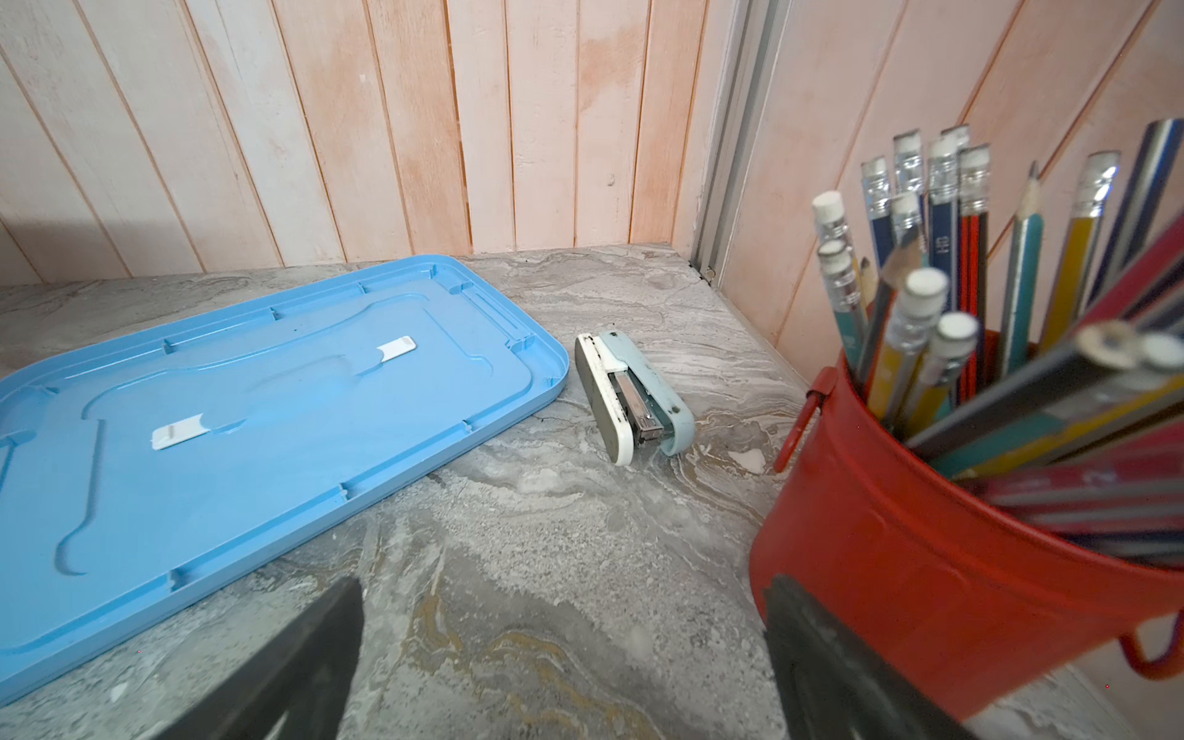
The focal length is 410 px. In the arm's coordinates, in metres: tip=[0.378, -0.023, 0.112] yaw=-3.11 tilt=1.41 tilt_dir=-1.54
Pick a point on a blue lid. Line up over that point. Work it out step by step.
Blue lid: pixel (195, 440)
Going straight down, the gripper lands: below the image
Offset right in the image ≈ -0.227 m
Offset up in the image ≈ 0.136 m
Image right, in the arm's axes = (cos(yaw), sin(yaw)) = (cos(-3.11), sin(-3.11)) = (-1.000, -0.032)
Image up, in the arm's axes = (-sin(yaw), cos(yaw)) = (0.032, -1.000)
Move = offset right * image right + offset up * image up = -0.227 * (-1.000, -0.032) + 0.136 * (0.032, -1.000) = (0.231, -0.129) m
Target = tip + move = (0.378, -0.023) + (0.231, -0.129) = (0.609, -0.152) m
Distance to move = sqrt(0.231^2 + (-0.129)^2) = 0.265 m
Lined up already (within 0.02 m)? 0.265 >= 0.02, so no
